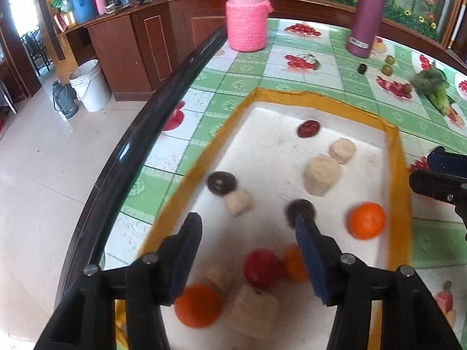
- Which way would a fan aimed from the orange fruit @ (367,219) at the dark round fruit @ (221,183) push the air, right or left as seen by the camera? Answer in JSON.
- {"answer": "left"}
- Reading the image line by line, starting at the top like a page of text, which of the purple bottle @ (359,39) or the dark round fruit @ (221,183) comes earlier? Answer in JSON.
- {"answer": "the purple bottle"}
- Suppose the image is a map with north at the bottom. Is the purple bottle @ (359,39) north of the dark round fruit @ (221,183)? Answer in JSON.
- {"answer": "no"}
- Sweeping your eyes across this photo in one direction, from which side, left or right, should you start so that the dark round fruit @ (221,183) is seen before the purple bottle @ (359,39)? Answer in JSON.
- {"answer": "left"}
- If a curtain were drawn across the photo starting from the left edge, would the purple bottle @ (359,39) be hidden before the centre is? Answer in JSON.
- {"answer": "no"}
